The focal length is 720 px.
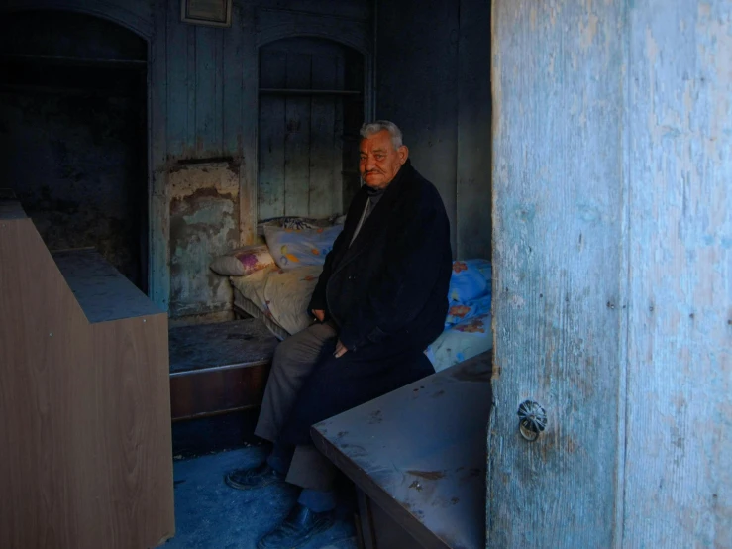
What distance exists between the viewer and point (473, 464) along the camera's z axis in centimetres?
170

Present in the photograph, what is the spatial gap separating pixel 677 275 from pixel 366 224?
204 centimetres

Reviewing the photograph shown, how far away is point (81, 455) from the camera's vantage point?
80.1 inches

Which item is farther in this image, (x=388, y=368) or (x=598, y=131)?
(x=388, y=368)

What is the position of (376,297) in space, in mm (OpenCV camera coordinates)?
(42, 90, 2787)

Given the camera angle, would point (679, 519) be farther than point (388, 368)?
No

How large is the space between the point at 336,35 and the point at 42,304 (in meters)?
3.62

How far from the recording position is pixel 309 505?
8.75 feet

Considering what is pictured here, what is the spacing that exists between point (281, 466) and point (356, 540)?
51cm

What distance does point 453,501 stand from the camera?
5.06 feet

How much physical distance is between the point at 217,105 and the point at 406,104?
1.25 metres

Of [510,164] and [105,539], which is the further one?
[105,539]

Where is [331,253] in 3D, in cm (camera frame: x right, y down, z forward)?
(-16, -10, 332)

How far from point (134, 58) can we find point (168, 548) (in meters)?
3.27

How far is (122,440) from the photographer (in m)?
2.11

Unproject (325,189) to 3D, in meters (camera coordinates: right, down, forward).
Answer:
(-0.31, -0.65, 5.50)

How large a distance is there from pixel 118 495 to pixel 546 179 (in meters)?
1.63

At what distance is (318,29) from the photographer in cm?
493

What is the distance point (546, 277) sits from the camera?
1142 millimetres

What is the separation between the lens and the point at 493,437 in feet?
4.18

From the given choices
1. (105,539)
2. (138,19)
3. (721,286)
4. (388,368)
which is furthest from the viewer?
(138,19)

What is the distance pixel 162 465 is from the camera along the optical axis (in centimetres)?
220

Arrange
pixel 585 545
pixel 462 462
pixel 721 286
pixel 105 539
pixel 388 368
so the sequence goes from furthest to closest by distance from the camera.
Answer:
pixel 388 368 → pixel 105 539 → pixel 462 462 → pixel 585 545 → pixel 721 286
